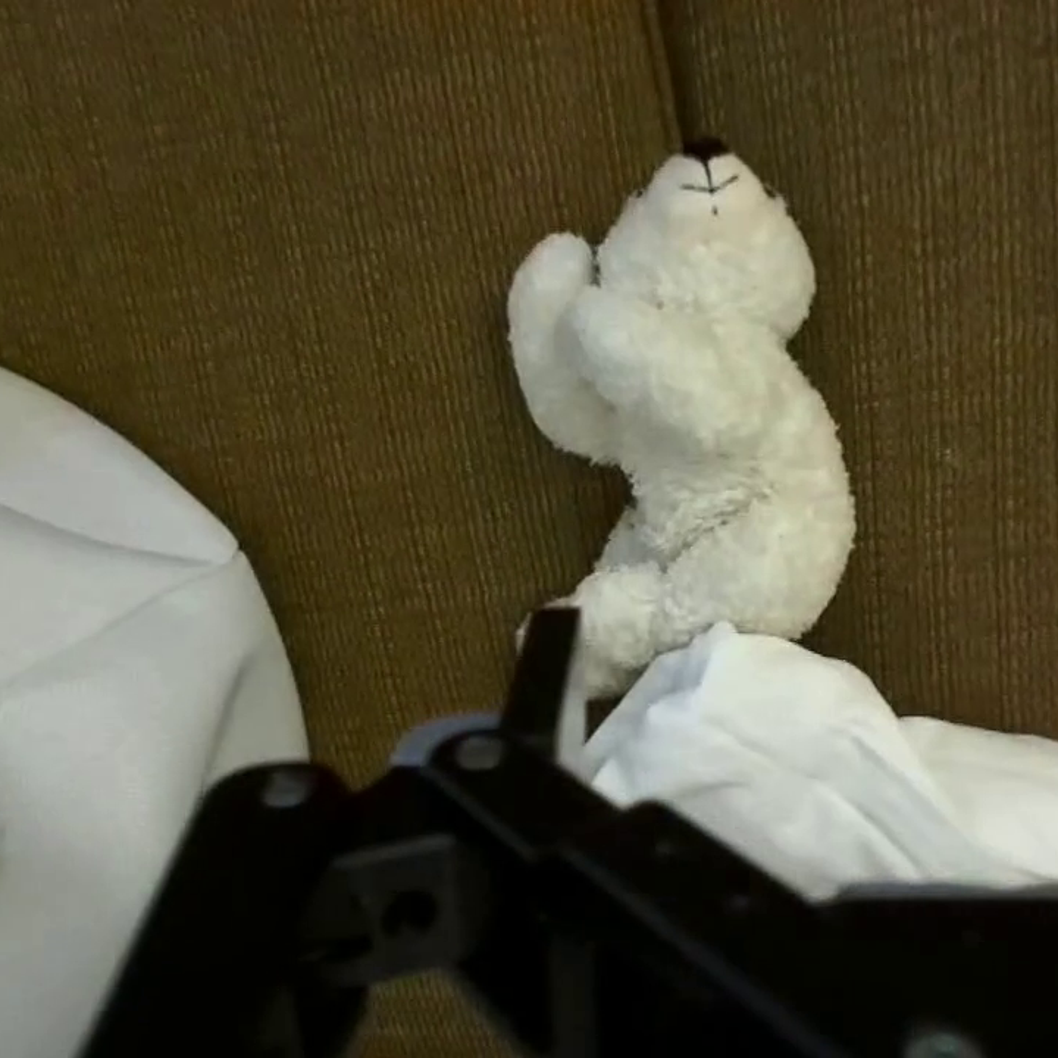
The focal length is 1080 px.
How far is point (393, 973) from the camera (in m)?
0.115
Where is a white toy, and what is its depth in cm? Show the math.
Location: (672, 394)
Edge pixels: (640, 192), (721, 621)
Span in the image = sqrt((721 - 640)^2 + (621 - 192)^2) = 437 px
Actual span: about 13.7 cm
Depth = focal length * actual span / span in the image = 1080 * 13.7 / 437 = 33.9 cm
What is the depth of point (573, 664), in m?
0.143
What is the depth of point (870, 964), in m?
0.076
